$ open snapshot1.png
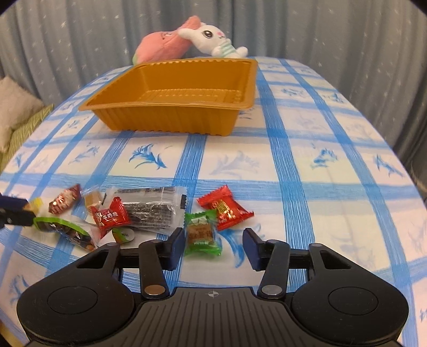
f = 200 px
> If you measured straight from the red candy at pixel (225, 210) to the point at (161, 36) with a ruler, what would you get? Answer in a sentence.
The distance from the red candy at pixel (225, 210) to the point at (161, 36) is 57.5 cm.
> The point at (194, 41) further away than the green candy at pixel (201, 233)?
Yes.
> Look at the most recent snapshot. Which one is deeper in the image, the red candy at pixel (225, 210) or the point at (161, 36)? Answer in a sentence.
Between the red candy at pixel (225, 210) and the point at (161, 36), the one that lies farther from the camera is the point at (161, 36).
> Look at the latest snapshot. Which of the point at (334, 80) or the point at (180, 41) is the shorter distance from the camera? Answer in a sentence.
Of the two, the point at (334, 80) and the point at (180, 41), the one nearest the camera is the point at (180, 41).
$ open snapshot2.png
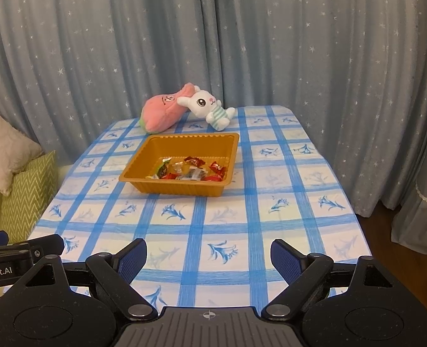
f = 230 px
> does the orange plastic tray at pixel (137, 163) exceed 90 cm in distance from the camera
No.
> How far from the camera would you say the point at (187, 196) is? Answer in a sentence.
The distance from the camera to the point at (187, 196) is 56.0 cm.
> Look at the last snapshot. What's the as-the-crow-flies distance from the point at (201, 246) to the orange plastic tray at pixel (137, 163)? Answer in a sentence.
The estimated distance from the orange plastic tray at pixel (137, 163) to the point at (201, 246) is 29.8 cm.
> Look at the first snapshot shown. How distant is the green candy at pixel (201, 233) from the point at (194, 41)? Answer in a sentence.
A straight line from the point at (194, 41) to the green candy at pixel (201, 233) would be 50.8 cm long.
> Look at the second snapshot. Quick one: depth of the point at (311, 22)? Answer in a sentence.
The point at (311, 22) appears at a camera distance of 78.1 cm.
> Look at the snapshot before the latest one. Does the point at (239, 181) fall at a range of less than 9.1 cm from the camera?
No.
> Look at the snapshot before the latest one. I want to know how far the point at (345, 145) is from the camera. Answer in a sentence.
The camera is separated from the point at (345, 145) by 25.5 cm.
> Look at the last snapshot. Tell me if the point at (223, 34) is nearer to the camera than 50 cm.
No.
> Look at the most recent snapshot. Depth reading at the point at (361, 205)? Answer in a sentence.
The distance between the camera and the point at (361, 205) comes out to 130.4 cm.
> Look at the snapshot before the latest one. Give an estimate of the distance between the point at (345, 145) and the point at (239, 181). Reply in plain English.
Straight-line distance, the point at (345, 145) to the point at (239, 181): 18.9 cm.
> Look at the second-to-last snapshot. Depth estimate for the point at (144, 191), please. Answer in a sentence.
The point at (144, 191) appears at a camera distance of 18.3 cm.
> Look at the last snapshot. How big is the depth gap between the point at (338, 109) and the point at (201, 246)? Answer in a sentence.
The point at (338, 109) sits deeper in the scene than the point at (201, 246), by 61.0 cm.
